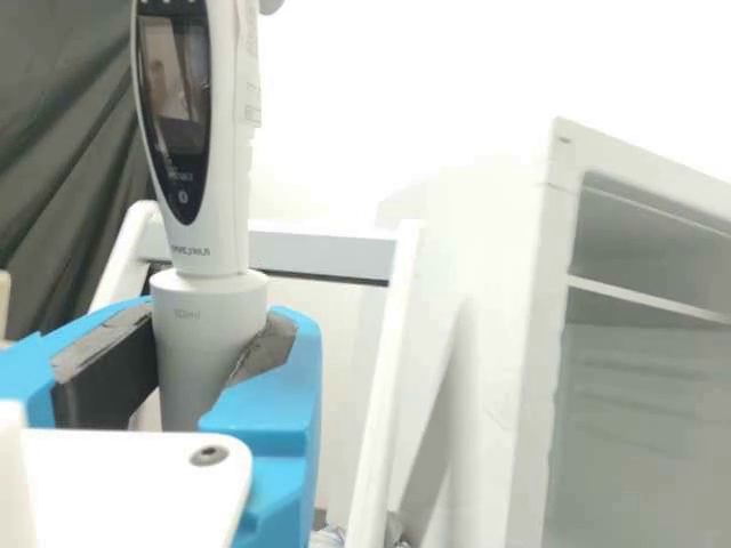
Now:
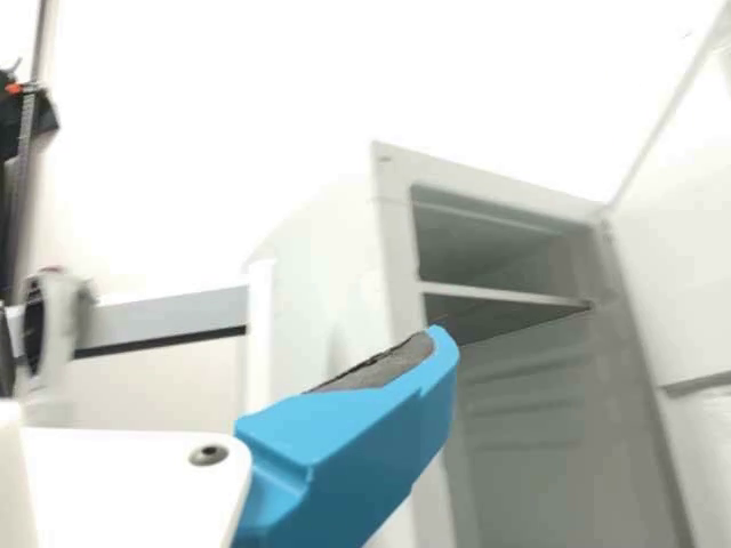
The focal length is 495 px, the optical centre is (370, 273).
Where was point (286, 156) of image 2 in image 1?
[441, 87]
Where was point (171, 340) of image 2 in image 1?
[320, 275]
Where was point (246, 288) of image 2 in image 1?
[393, 243]
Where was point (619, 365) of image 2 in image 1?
out of view
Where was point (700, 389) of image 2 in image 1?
out of view
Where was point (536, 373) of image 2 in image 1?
[657, 375]
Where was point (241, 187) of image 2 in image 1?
[390, 112]
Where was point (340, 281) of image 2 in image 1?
[483, 253]
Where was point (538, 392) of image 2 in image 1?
[654, 394]
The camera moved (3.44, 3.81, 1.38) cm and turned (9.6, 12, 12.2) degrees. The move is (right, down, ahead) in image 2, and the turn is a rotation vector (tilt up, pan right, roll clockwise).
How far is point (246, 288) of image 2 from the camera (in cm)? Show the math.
In image 1: (393, 243)
Lens distortion: small
With the camera's turn undone = (393, 243) rotated by (-9.6, -12, -12.2) degrees = (291, 333)
Shift in x = 291 − 246 = 45 px
Pixels from centre = 291 − 370 = -79 px
Depth = (focal length × move right − pixels from centre × move ahead) / shift = (495 × 3.44 − (-79) × 1.38) / 45 = (1702.8 − (-109.02)) / 45 = 1811.82 / 45 = 40.3 cm
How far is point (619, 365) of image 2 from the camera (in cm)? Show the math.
In image 1: out of view, so can't triangulate
Depth by eye ≈ 53.2 cm
